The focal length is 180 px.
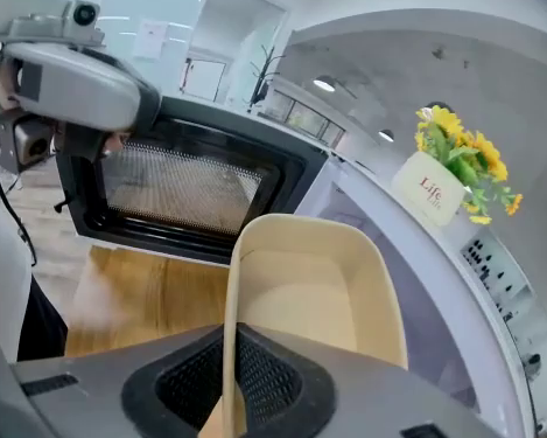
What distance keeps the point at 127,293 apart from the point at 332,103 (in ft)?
16.272

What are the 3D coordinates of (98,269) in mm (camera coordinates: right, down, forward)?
(-281, 75, 193)

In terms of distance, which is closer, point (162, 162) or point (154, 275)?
point (162, 162)

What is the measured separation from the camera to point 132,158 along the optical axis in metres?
0.168

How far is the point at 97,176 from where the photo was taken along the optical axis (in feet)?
0.542

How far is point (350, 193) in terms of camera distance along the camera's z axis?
0.661 ft

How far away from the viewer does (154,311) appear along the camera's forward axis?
0.198 m

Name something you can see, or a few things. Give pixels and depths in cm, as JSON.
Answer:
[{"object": "door", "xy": [188, 186], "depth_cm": 21.0}]

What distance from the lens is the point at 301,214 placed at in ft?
0.832

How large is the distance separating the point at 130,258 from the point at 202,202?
0.169m

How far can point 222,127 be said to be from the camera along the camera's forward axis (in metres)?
0.167

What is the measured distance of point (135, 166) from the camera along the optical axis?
17.5 centimetres

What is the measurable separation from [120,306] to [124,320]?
0.023m

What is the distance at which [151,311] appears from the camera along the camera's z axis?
0.195 m

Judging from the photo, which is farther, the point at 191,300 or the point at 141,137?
the point at 191,300

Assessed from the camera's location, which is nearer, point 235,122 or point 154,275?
point 235,122

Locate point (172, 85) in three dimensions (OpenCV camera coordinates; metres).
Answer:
(-1.070, -1.580, 1.598)

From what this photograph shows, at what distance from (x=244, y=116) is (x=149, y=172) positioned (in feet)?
0.433
